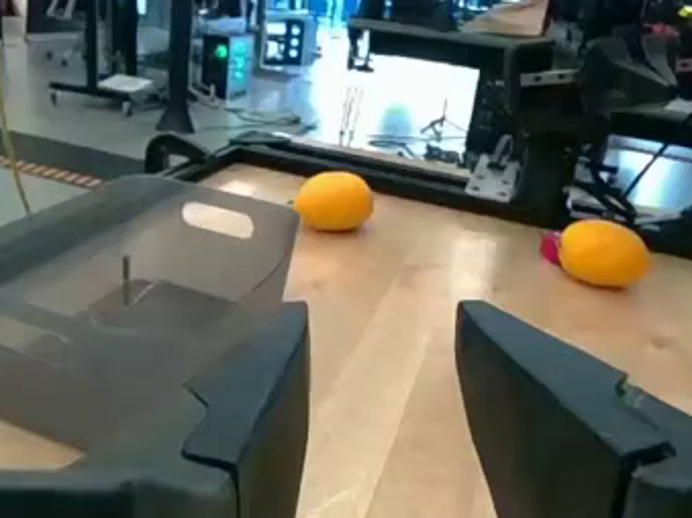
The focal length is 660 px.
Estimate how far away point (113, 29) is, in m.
4.546
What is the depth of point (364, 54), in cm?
141.4
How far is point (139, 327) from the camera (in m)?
0.439
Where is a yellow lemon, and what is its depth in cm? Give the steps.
Location: (337, 200)
Opposite edges: (297, 200), (372, 200)
Size in the image = 372 - 297 = 75 px
Real size ≈ 7.2 cm
Distance = focal length · real size / size in the image = 660 · 7.2 / 75 = 63.4 cm
